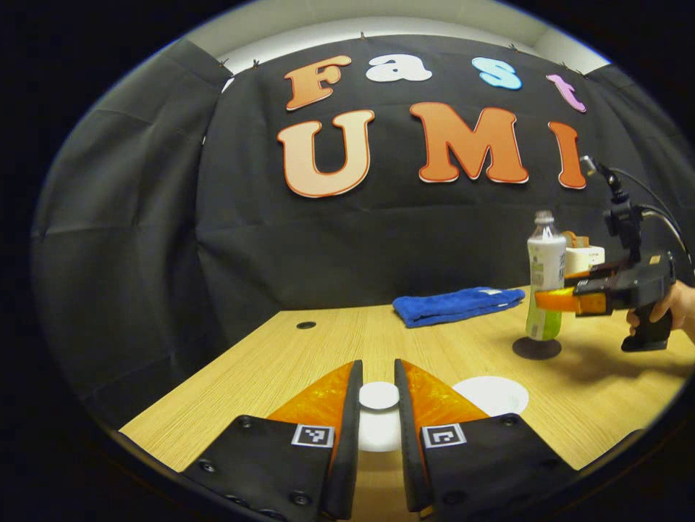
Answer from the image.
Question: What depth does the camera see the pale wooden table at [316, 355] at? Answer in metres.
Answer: 0.418

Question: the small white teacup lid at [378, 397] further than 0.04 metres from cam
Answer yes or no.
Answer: Yes.

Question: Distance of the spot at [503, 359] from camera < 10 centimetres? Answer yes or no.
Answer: No.

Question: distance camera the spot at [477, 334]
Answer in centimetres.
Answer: 39.9

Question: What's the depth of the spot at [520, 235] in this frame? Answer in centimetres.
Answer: 55.9

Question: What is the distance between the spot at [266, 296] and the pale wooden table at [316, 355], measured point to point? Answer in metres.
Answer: 0.354

